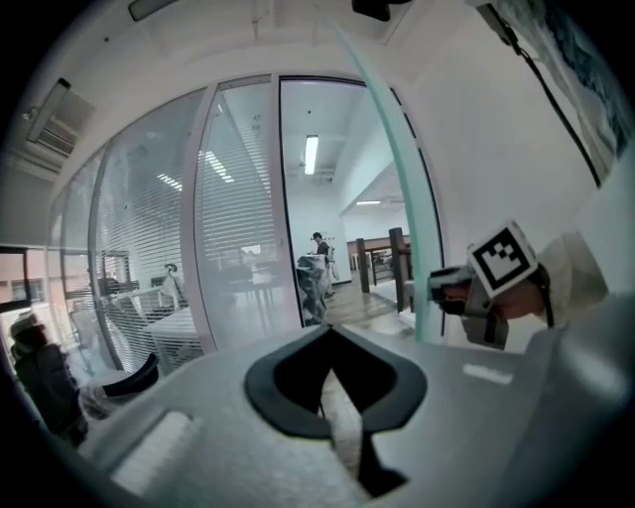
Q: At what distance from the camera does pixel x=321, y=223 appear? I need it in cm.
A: 403.5 centimeters.
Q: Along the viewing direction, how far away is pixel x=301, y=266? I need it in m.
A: 1.664 meters.
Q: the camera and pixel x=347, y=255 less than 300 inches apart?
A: Yes.
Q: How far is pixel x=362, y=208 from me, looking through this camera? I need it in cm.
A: 402.8 centimeters.
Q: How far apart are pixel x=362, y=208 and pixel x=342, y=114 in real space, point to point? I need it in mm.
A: 2429 millimeters.
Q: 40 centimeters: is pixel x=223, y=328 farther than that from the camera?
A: Yes.
